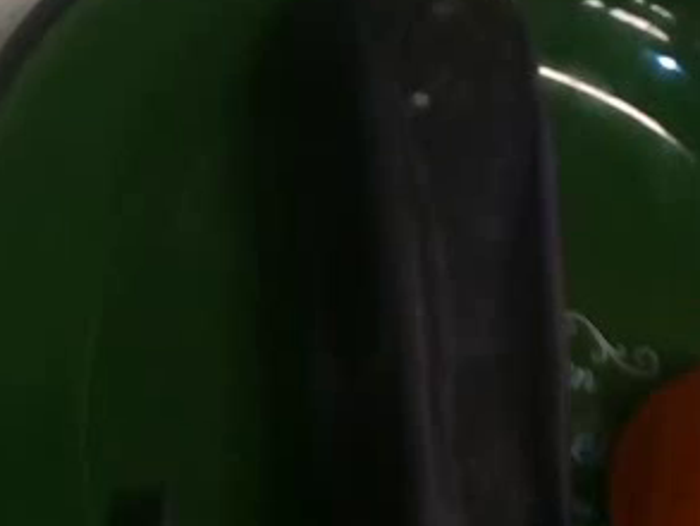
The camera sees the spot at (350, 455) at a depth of 0.229 meters.
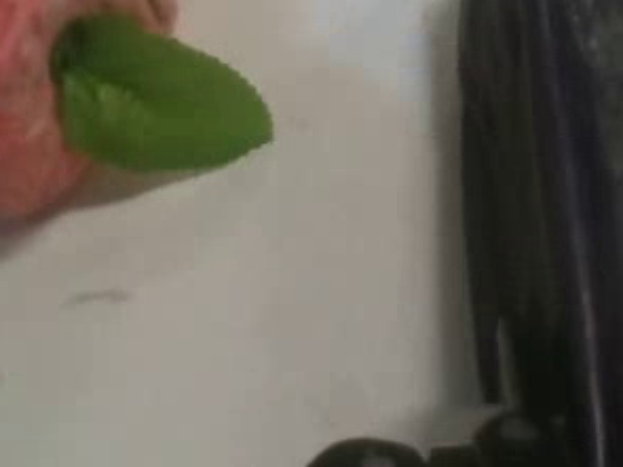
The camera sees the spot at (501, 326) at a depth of 0.185 meters.
